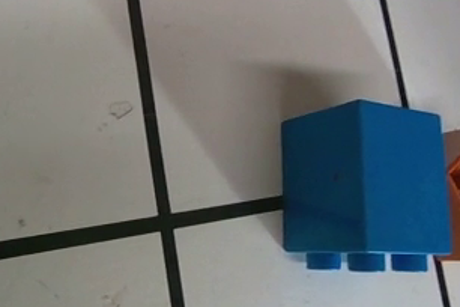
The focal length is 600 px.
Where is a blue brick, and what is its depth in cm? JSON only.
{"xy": [363, 163], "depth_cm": 14.9}
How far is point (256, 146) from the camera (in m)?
0.172
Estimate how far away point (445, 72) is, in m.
0.222
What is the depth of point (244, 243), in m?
0.163
